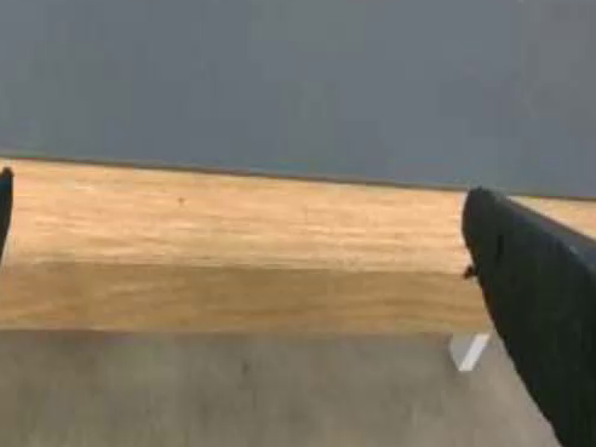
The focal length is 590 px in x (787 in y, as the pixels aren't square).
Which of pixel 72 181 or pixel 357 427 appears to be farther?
pixel 357 427

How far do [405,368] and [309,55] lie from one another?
0.903 metres

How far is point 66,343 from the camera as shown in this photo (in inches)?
38.17

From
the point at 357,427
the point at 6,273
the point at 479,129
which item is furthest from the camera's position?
the point at 357,427

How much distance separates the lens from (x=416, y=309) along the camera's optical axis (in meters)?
0.189

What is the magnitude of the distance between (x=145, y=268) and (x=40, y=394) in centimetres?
83.7

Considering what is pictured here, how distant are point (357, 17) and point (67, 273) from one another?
179mm

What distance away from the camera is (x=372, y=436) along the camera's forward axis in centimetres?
97.7

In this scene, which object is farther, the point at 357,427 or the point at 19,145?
the point at 357,427

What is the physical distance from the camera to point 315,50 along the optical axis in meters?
0.253

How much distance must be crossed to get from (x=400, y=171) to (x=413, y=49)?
0.257 ft

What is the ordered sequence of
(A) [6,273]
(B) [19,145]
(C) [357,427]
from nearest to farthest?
(A) [6,273], (B) [19,145], (C) [357,427]

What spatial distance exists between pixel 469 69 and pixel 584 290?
0.591 ft

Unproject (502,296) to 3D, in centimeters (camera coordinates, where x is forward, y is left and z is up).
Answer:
(12.4, -3.9, -1.1)

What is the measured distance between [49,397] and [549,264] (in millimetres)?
906

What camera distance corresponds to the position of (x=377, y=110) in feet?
0.764

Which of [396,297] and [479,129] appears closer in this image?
[396,297]

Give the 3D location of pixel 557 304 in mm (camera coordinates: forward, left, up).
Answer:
(110, -43, -10)

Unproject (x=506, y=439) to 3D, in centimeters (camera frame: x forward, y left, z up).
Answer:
(103.8, -33.2, -26.2)

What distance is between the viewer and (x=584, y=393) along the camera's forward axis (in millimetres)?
105

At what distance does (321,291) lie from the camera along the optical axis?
17.7 centimetres

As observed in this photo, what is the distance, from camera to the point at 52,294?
0.153 m

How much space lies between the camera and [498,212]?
12.6 centimetres
